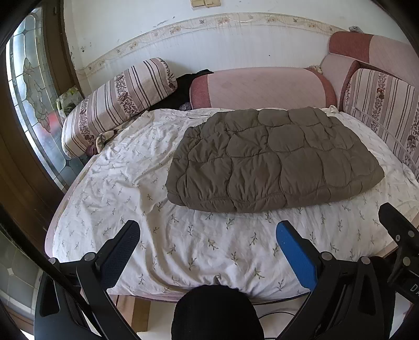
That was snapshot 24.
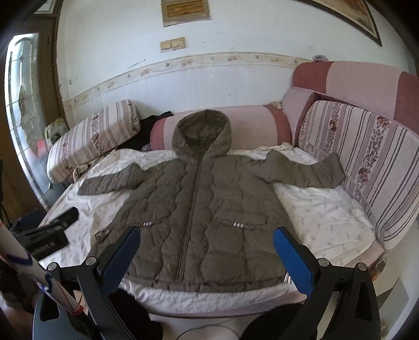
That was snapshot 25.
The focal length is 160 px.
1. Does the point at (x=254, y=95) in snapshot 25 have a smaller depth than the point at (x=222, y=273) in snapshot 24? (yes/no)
no
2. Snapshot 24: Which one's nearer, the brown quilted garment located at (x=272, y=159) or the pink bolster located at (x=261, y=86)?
the brown quilted garment
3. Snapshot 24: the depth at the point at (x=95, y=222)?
34.7 cm
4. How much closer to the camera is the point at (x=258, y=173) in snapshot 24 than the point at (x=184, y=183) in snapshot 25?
30.4 cm
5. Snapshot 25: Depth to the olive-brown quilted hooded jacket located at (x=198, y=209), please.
47.1 cm
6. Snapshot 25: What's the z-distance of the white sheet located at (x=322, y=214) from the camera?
40.5 cm
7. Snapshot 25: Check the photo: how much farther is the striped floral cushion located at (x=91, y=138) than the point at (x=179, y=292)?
48.3 cm
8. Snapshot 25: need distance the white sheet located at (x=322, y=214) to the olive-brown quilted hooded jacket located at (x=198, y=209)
39.5 cm
